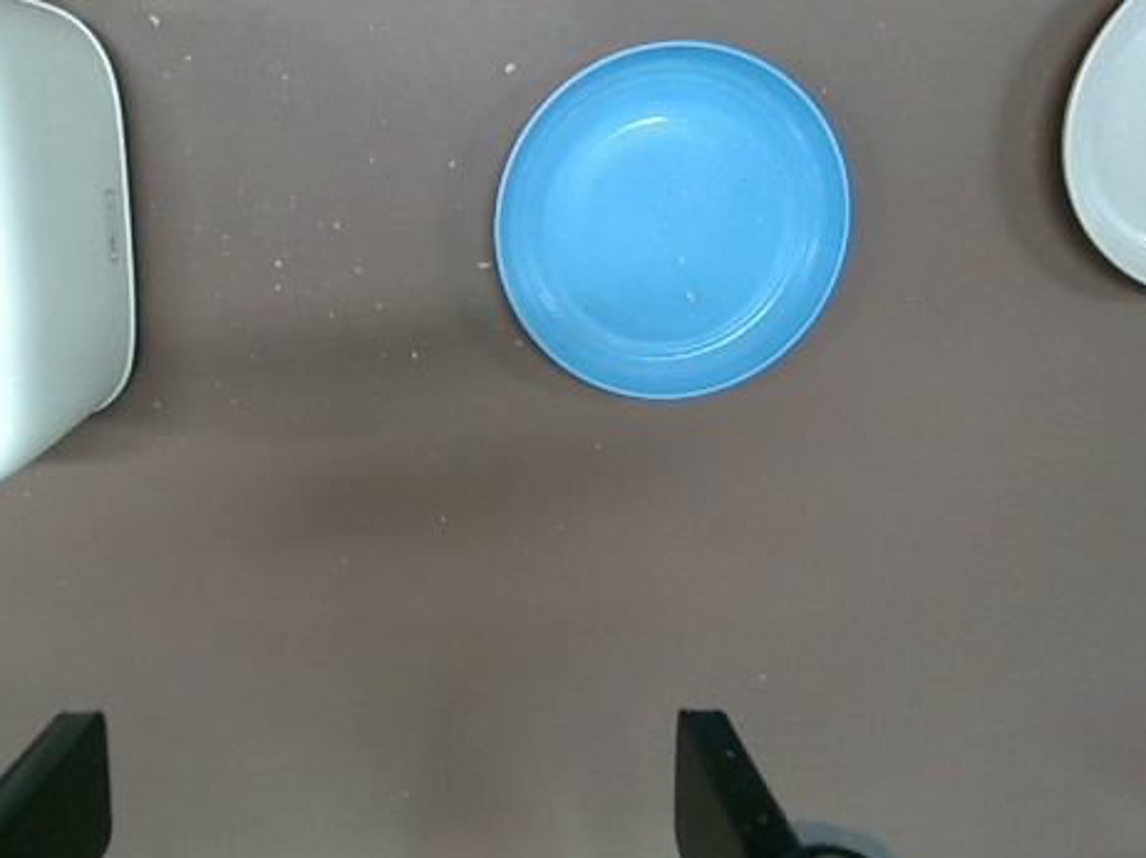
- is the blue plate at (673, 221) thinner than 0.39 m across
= Yes.
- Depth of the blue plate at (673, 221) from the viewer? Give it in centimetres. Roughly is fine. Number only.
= 55
